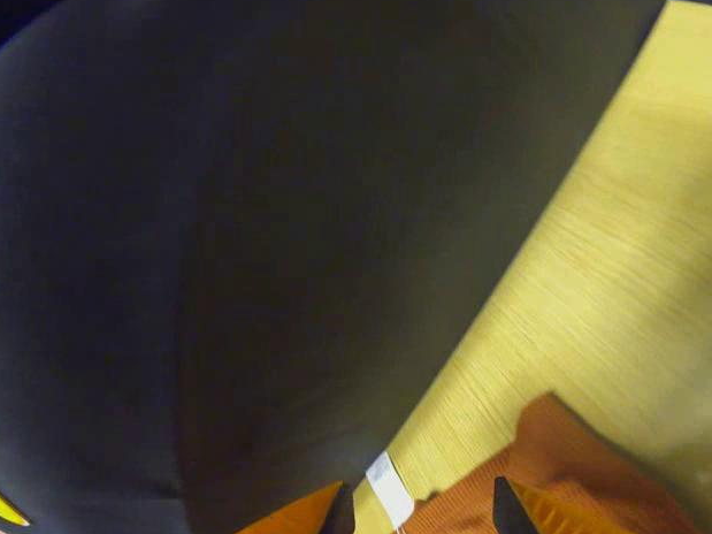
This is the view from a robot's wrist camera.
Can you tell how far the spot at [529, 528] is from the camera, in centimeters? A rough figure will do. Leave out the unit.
8
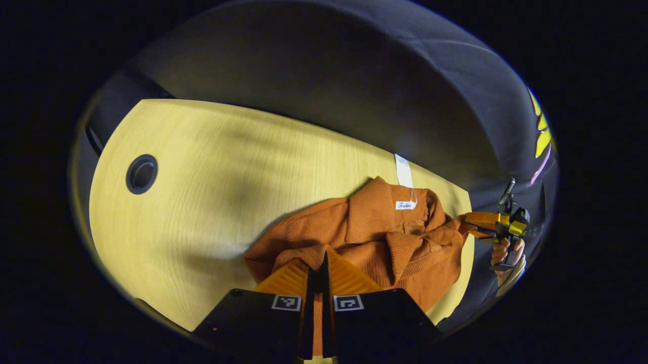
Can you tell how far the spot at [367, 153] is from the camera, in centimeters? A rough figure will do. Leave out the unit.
26
